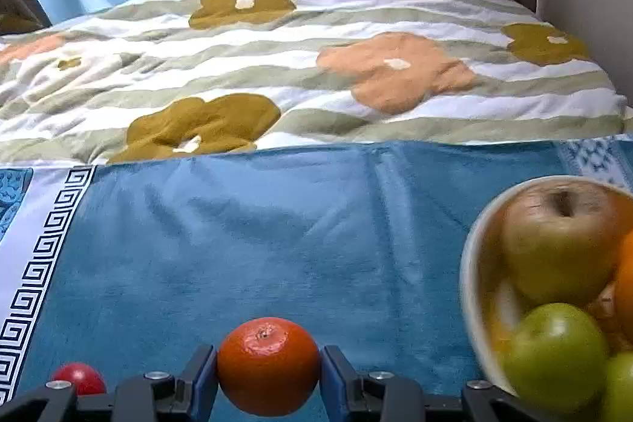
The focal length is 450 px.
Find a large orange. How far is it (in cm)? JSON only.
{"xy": [267, 358], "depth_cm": 12.6}
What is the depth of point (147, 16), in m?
1.05
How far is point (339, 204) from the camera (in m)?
0.30
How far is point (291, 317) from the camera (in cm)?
25.3
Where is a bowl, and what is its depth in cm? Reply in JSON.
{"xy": [492, 306], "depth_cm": 23.2}
